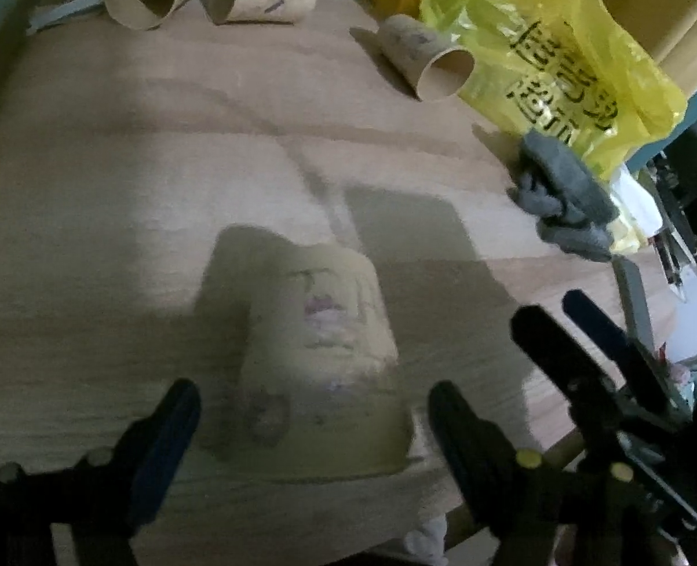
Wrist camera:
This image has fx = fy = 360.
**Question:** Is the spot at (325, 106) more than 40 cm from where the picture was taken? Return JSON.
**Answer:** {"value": false}

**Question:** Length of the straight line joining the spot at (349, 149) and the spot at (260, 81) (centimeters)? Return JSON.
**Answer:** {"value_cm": 9}

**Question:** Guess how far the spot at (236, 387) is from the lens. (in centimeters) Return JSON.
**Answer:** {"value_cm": 15}

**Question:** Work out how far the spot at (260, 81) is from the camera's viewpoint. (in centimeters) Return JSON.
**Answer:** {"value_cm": 23}

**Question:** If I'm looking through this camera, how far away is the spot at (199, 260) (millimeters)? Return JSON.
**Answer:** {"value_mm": 160}

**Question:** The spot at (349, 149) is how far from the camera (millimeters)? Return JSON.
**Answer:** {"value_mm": 234}

